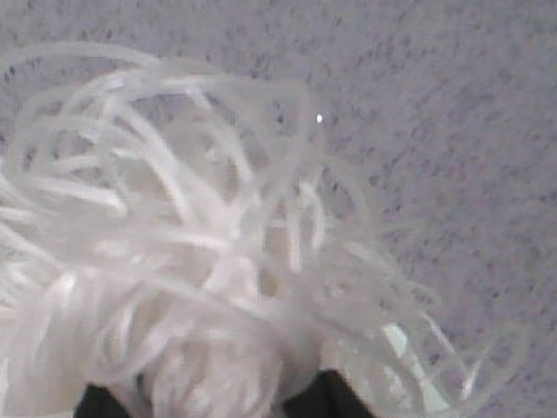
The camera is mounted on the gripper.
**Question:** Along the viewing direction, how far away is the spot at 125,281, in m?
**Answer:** About 0.118 meters from the camera.

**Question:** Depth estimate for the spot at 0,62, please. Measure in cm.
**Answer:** 33.4 centimeters.

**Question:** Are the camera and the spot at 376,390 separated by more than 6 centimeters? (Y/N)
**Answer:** Y

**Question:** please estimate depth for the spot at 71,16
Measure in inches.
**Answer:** About 14.1 inches from the camera.

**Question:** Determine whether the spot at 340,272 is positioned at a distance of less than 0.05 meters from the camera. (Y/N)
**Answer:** N

